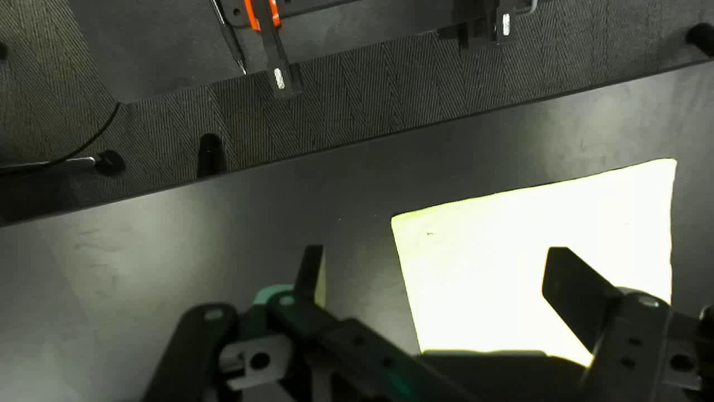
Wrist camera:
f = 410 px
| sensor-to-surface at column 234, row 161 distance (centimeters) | 134.9 |
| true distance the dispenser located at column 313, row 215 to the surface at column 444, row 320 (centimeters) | Dispenser not found. |
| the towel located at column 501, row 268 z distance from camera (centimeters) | 56.1 |
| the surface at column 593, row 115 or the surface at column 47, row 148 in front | surface at column 593, row 115 |
